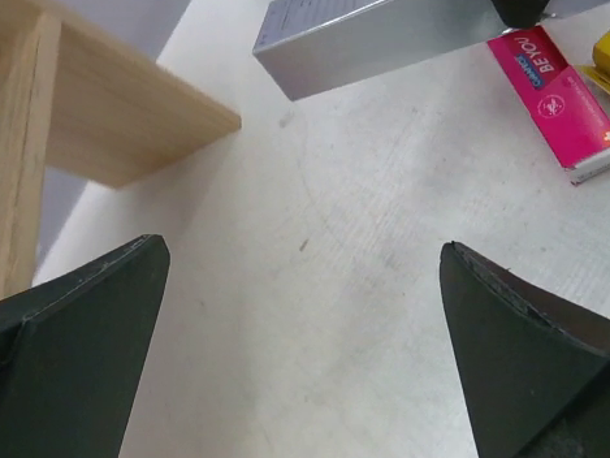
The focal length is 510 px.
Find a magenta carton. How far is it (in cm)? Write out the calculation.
Location: (585, 142)
Endpoints: (532, 116), (584, 84)
Span in the image = √((584 − 532)² + (116 − 84)²) = 61 px
True span ≈ 3.6 cm
Depth = focal length × true span ÷ span in the image = 510 × 3.6 ÷ 61 = 30.1 cm
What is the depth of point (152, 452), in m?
0.468
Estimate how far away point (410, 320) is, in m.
0.370
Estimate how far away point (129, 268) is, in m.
0.124
